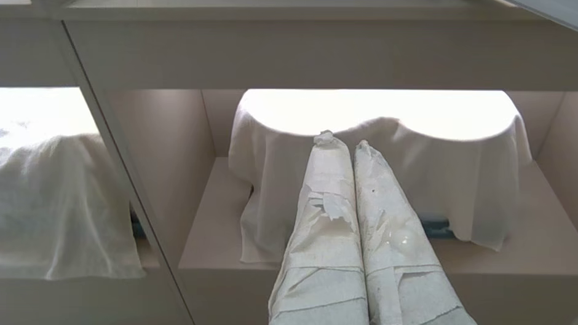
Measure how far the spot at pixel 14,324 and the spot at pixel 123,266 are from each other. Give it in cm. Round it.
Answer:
44
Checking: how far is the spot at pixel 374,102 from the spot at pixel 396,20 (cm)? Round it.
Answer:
29
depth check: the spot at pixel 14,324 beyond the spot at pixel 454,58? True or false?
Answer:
True.
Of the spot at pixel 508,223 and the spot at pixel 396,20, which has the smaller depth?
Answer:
spot at pixel 396,20
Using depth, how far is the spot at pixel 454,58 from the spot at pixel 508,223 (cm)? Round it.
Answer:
46
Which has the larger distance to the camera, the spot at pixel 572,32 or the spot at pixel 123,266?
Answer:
spot at pixel 123,266
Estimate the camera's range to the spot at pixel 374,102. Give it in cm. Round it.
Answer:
74
